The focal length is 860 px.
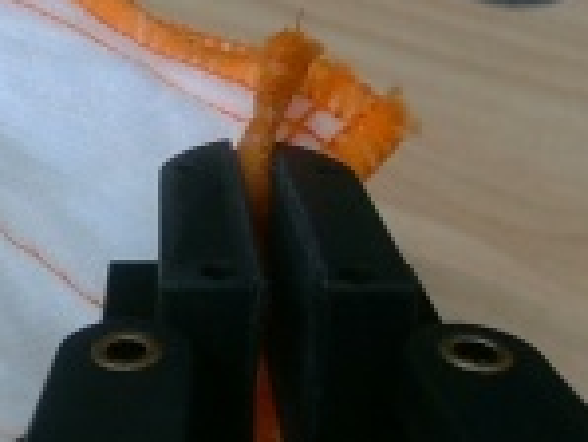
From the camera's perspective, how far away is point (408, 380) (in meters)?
0.073

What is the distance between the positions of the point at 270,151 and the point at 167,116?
16 millimetres

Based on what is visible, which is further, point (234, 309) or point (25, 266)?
point (25, 266)

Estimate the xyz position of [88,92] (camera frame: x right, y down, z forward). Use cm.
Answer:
(-2.8, -1.7, 11.2)

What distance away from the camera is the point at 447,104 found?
0.253 meters

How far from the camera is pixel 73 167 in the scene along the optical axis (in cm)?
11.4

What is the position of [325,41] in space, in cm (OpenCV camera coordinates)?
(0.9, -5.6, 26.9)

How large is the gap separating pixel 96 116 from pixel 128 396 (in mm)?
56

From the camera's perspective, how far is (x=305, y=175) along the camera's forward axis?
96 millimetres

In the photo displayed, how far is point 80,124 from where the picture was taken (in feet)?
0.369

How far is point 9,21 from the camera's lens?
118 millimetres

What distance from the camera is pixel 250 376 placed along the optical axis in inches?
3.01

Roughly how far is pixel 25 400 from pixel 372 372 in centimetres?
7.6

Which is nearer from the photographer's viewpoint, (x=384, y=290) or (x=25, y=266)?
(x=384, y=290)

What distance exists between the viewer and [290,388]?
0.084 metres

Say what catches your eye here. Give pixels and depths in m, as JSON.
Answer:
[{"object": "orange hem", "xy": [278, 92], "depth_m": 0.107}]
